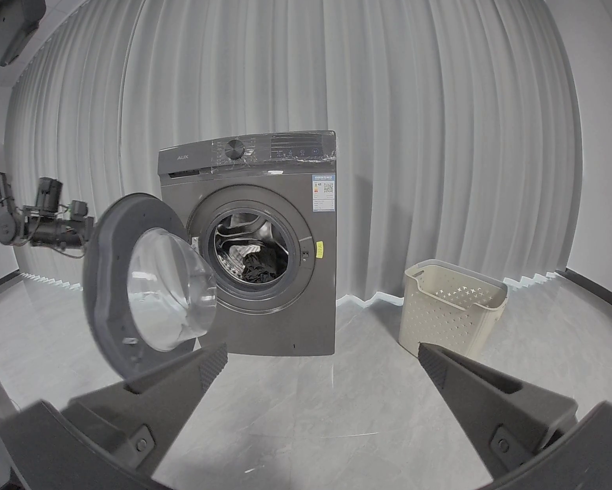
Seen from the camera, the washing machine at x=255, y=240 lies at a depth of 93.9 centimetres.
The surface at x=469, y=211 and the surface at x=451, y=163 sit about 29.7 centimetres from each other.
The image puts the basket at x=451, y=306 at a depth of 57.1 centimetres.
